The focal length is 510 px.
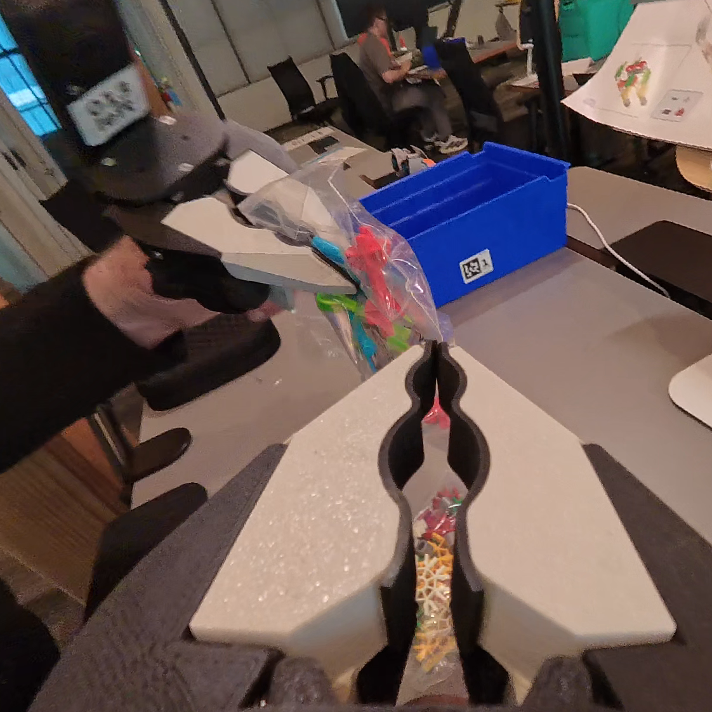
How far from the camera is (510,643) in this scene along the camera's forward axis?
2.57 inches

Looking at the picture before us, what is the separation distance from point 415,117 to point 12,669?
198.83 inches

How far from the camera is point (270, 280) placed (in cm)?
26.1

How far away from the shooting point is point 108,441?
0.648 metres

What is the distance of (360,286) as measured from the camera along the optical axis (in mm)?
244

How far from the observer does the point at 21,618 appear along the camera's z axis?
1.253 feet

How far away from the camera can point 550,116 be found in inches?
41.67

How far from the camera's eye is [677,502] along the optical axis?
1.025 feet

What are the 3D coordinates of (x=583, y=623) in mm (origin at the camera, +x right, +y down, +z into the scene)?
(29, 34, 58)

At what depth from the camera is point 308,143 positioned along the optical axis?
2.844m

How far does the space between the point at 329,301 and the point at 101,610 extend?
198mm

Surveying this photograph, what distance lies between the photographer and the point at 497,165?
29.51 inches

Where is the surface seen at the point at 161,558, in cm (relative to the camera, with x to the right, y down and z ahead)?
(-2.7, 2.9, 7.6)

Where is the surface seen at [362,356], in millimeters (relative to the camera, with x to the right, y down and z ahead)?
(6, 1, 241)
